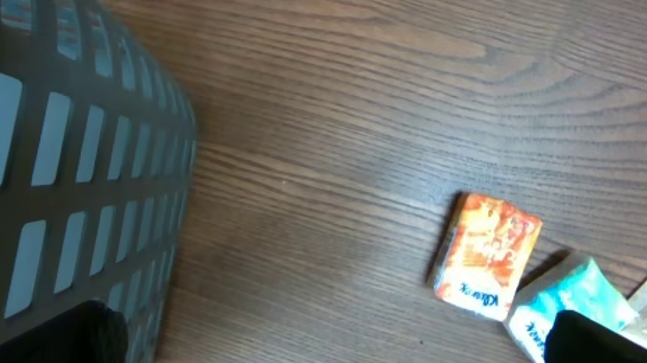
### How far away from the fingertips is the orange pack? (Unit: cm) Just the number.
23.7

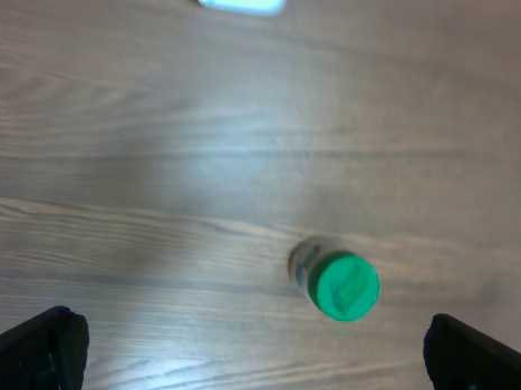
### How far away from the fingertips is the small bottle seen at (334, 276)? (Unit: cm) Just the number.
26.1

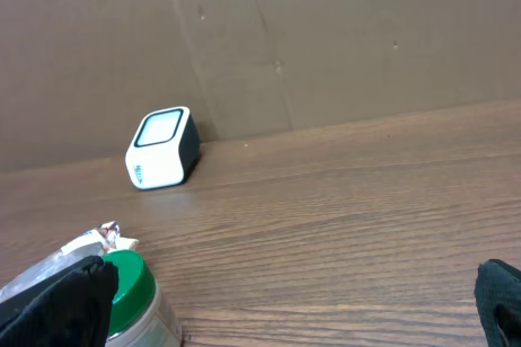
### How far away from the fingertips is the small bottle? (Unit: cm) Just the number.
21.6

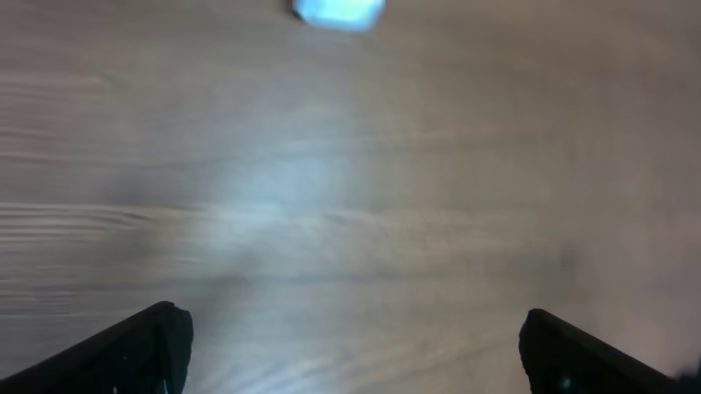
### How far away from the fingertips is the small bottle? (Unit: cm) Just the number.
40.8

